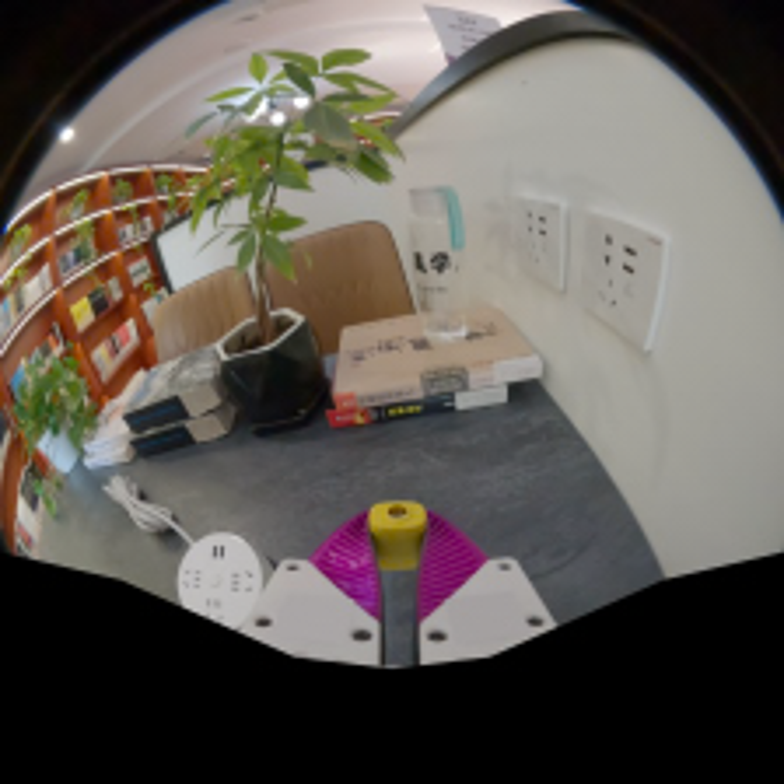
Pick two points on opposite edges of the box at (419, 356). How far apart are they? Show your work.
Real size ≈ 23.1 cm
Opposite edges: (336, 370), (523, 339)
Size in pixels = √((523 - 336)² + (370 - 339)²) = 190 px
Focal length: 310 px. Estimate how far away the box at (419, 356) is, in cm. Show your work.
Distance = focal length · real size / size in pixels = 310 · 23.1 / 190 = 37.7 cm
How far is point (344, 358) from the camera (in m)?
0.380
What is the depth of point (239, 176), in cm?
23.9
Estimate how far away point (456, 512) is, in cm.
24.7
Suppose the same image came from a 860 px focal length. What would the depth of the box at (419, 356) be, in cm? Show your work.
Distance = focal length · real size / size in pixels = 860 · 23.1 / 190 = 104.6 cm
